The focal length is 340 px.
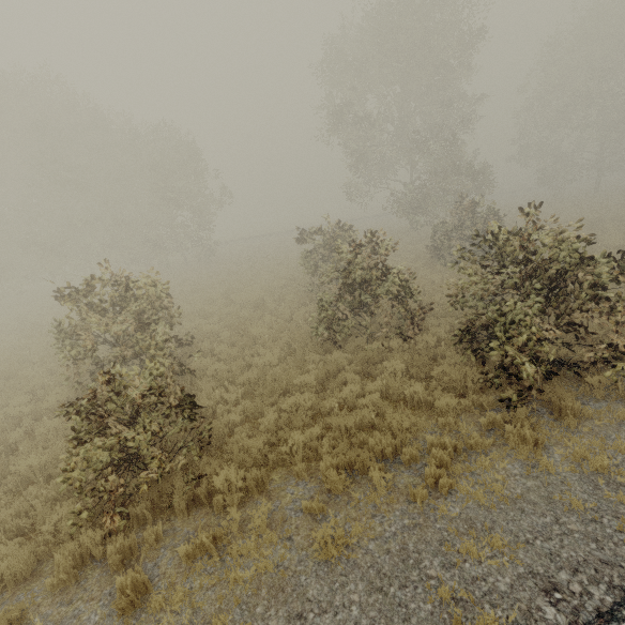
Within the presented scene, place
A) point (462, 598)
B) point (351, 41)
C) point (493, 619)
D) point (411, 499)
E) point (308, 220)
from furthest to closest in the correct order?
point (308, 220) → point (351, 41) → point (411, 499) → point (462, 598) → point (493, 619)

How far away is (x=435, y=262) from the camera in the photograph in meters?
18.7

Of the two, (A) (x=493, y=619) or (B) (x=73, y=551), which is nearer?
(A) (x=493, y=619)

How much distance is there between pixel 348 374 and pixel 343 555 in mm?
4289

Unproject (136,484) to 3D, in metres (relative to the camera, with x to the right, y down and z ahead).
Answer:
(-3.23, 3.14, 6.27)

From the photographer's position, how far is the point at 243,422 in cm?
812

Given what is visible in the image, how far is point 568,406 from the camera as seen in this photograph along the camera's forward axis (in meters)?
6.37

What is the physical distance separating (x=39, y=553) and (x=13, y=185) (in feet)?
104

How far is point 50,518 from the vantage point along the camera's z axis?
234 inches

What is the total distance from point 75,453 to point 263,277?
16.7 m

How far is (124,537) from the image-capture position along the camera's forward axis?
5.50 meters

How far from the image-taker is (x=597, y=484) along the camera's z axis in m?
5.13

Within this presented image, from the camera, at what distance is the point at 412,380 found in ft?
27.0

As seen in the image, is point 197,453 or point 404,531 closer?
point 404,531

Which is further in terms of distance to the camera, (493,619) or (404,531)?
(404,531)

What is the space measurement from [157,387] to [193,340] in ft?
20.3

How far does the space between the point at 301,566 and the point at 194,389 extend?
249 inches

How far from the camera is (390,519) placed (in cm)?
508

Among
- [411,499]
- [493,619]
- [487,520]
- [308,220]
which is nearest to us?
[493,619]

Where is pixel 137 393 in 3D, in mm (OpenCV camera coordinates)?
(-2809, 1292, 5473)

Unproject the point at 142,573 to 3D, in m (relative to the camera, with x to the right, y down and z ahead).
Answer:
(-2.16, 3.32, 4.39)

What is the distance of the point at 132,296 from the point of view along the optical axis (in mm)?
9490

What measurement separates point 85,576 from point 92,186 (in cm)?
2870
